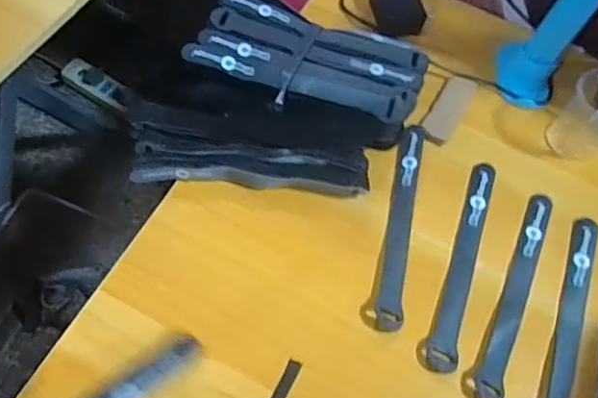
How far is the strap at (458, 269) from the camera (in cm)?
45.9
